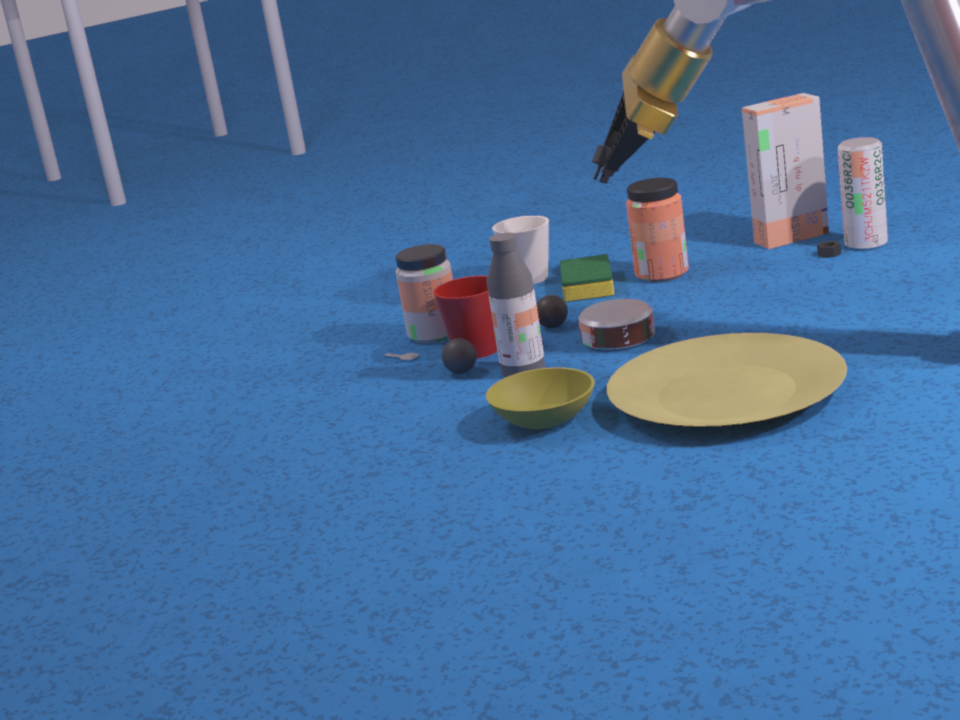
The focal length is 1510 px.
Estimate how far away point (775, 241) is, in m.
1.955
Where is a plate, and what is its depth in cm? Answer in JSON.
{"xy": [726, 379], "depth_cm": 156.1}
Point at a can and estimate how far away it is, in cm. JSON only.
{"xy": [862, 193], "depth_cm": 186.1}
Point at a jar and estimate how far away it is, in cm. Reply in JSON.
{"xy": [420, 288], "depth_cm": 178.8}
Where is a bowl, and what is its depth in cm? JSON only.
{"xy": [541, 395], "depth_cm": 158.0}
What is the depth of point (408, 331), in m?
1.825
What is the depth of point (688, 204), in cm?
221.0
